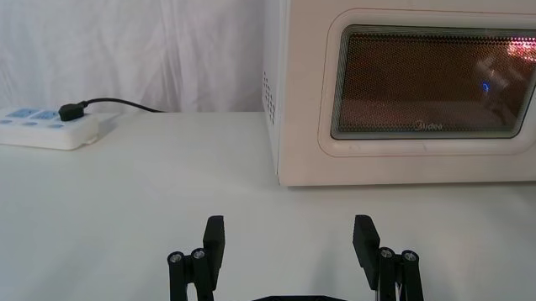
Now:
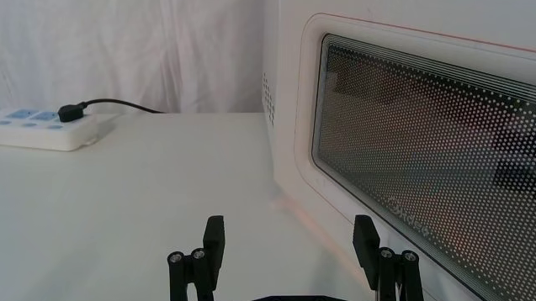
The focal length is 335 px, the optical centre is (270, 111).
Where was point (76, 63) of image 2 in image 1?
[77, 62]
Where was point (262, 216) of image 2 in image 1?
[264, 214]
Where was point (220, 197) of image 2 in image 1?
[221, 195]
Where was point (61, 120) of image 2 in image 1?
[62, 119]
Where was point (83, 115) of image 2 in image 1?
[84, 114]
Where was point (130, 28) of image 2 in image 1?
[130, 27]
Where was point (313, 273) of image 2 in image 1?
[315, 271]
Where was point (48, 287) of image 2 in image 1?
[50, 285]
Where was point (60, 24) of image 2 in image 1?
[60, 24]
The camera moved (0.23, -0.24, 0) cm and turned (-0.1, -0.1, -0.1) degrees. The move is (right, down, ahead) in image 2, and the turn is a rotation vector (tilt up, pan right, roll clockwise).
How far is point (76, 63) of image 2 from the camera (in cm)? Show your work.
In image 1: (77, 62)
Lens distortion: small
With the camera's turn undone = (77, 62) rotated by (0.1, 0.1, 0.1) degrees = (78, 61)
Disparity in x = 78 − 76 = 2 px, too small to triangulate
Estimated depth ≈ 63.6 cm
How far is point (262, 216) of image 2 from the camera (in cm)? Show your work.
In image 1: (264, 214)
Lens distortion: small
With the camera's turn undone = (264, 214) rotated by (0.1, 0.1, 0.1) degrees = (264, 213)
Disparity in y = 213 − 216 = -3 px, too small to triangulate
Estimated depth ≈ 35.2 cm
